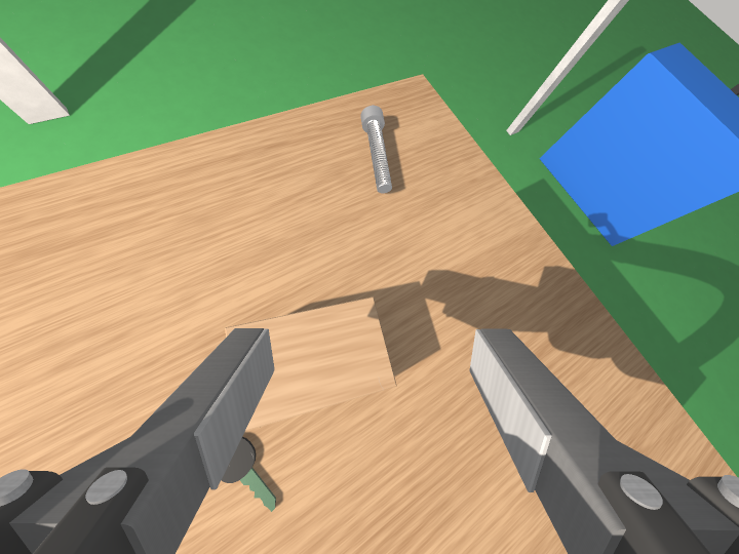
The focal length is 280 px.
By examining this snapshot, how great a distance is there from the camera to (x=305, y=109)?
23.4 cm

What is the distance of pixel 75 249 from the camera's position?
168 mm

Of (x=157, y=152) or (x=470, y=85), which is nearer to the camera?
(x=157, y=152)

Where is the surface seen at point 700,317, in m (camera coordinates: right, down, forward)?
(1.638, 0.201, 1.384)

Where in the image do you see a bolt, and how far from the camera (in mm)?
(377, 146), 217 mm

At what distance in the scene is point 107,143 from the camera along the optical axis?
112.7 cm

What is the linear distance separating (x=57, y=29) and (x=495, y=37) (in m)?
2.361

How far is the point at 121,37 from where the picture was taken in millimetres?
1309

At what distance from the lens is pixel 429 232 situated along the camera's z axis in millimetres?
216

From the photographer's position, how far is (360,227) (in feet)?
0.680

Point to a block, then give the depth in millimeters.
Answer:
[322, 359], 140 millimeters

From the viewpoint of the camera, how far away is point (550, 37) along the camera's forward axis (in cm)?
197.2

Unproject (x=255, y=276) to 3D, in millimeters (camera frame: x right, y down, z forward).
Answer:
(-74, 0, 181)

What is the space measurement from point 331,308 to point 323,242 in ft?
0.213

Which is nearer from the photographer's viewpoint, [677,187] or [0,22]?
[677,187]

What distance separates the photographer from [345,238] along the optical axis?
202mm

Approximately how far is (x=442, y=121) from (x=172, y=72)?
1639 millimetres

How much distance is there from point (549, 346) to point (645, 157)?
151.3 cm

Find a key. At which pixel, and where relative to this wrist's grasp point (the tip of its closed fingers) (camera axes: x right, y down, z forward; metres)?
(248, 473), offset (-0.063, 0.078, 0.054)

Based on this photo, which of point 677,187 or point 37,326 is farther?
point 677,187
